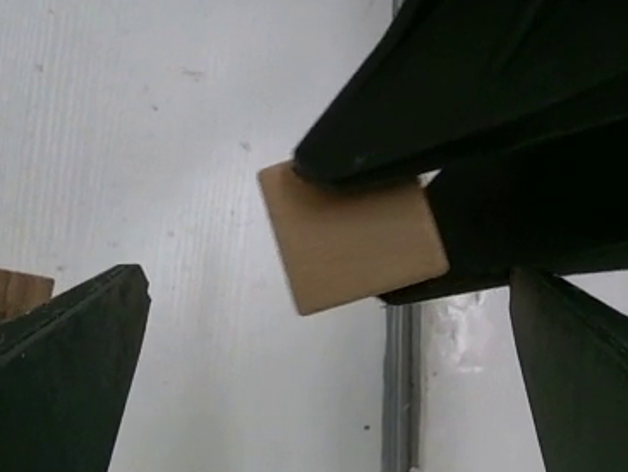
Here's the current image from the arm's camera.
Lateral offset, tool tip to the tan cuboid near column 349, row 241 in metres? Format: JSON Positive means right.
Answer:
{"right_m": 0.006}
Tell me how far into the scene the tan cuboid near column 349, row 241 sits, measured from the camera. Report lengths in metres. Format: JSON
Answer:
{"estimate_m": 0.125}
